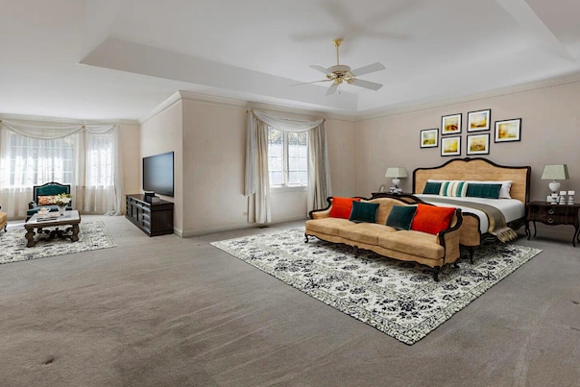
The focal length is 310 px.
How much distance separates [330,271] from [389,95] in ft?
15.8

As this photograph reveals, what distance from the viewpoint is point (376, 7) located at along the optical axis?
338 centimetres

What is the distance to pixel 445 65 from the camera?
5.40 metres

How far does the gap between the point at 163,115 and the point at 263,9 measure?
158 inches

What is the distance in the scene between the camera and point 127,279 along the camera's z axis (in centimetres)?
348

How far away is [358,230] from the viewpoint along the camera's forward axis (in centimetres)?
414

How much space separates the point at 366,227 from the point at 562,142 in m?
3.80

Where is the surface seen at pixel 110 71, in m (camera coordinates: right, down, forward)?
(-2.59, -1.76, 4.41)

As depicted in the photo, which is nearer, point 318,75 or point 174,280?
point 174,280

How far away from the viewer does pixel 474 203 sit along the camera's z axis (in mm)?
4834

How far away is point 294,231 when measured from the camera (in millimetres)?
5953

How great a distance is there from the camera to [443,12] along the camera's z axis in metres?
3.53

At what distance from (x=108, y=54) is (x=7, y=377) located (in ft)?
12.8

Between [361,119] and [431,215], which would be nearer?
[431,215]

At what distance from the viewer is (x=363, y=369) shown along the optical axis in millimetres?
1936

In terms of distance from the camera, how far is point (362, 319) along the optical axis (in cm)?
254

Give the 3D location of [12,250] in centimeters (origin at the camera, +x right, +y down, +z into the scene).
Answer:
(-418, 85, 461)

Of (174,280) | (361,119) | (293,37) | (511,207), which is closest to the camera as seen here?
(174,280)

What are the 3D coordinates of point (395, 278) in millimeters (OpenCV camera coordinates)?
(1150, 935, 3382)

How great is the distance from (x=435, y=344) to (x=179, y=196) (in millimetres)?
4837

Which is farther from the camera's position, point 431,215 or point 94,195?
point 94,195

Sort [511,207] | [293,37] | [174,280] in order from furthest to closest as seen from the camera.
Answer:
[511,207]
[293,37]
[174,280]

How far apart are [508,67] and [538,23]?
2207mm
